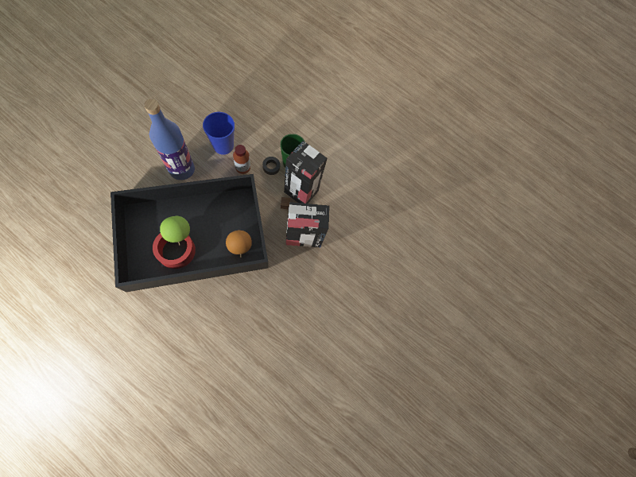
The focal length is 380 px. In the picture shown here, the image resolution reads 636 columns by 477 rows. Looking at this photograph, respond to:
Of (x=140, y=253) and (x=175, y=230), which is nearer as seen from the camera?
(x=175, y=230)

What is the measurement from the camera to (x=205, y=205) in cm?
110.4

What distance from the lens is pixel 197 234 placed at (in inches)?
42.30

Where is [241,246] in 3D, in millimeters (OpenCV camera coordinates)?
(-205, 20, 1015)

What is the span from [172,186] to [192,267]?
22.8 centimetres

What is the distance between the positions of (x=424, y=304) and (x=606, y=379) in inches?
22.20

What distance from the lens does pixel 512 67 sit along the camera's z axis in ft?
4.608

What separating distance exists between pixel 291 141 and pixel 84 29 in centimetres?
80.3

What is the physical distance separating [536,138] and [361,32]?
28.56 inches

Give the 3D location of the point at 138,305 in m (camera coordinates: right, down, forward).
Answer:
(-0.474, 0.178, 1.001)

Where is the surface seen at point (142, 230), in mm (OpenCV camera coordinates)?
(-491, -23, 1061)

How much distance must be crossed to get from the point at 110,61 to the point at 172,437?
113.7 cm

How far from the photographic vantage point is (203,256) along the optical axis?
105.8 cm

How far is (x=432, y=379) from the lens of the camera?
1.030 metres

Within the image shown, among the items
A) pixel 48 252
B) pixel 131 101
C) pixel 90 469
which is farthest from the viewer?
pixel 131 101

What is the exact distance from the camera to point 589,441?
1027mm

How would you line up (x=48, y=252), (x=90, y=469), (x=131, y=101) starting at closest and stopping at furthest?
(x=90, y=469) → (x=48, y=252) → (x=131, y=101)

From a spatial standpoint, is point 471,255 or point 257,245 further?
point 471,255

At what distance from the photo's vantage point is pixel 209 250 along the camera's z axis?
1064 mm

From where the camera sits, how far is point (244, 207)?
111.6 cm

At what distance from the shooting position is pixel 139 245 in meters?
1.047

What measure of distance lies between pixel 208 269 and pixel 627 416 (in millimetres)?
1224
